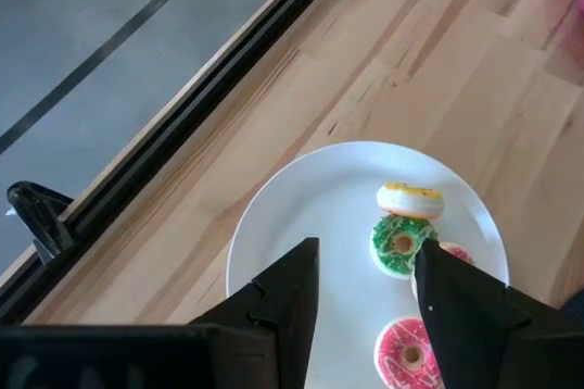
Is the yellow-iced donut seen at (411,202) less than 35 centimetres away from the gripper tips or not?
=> Yes
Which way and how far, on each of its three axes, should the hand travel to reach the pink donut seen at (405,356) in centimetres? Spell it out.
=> Right by three centimetres, down by thirteen centimetres, forward by nine centimetres
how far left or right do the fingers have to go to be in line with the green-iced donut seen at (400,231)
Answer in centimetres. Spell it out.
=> Right by three centimetres
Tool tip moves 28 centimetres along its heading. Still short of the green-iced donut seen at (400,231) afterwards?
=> No
